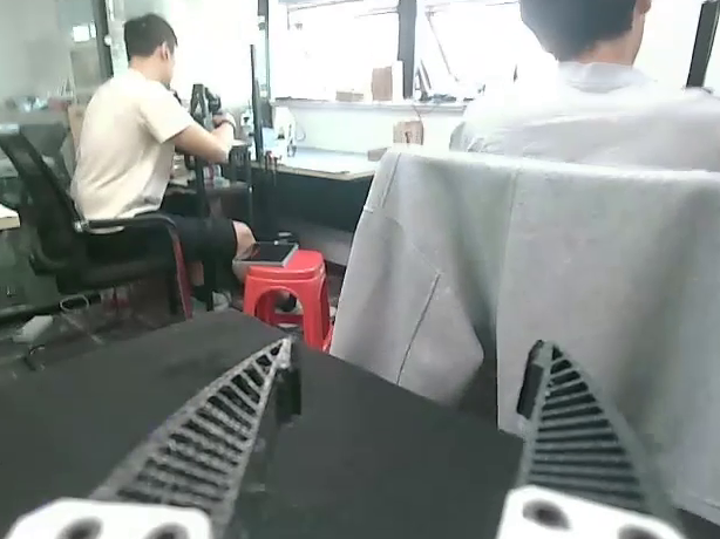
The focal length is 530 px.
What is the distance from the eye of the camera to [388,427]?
502 mm

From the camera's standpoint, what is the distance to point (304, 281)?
5.765ft

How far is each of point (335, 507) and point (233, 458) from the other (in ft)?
1.169

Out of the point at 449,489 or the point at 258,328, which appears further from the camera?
the point at 258,328

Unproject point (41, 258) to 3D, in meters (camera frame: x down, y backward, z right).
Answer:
(-0.036, -1.707, -1.031)

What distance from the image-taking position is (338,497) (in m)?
0.417

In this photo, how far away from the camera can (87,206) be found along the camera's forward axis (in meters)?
1.774

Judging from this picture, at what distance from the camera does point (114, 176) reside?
69.49 inches

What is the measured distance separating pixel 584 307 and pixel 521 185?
0.420ft

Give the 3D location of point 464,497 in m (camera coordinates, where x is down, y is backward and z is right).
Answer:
(0.177, -0.421, 0.081)

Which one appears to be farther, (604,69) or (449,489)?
(604,69)

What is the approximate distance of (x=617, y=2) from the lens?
26.56 inches

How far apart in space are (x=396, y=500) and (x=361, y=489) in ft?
0.097

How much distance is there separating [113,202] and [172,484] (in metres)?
1.903

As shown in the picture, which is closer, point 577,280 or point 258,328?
point 577,280

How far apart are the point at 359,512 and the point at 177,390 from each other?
0.239 m

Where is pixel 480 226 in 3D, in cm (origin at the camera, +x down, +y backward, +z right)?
(-4.4, -54.3, 12.2)

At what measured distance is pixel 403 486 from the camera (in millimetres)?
430

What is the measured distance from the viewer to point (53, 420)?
49.3 centimetres

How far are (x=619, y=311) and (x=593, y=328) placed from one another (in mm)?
26

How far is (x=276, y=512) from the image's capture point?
1.319 feet
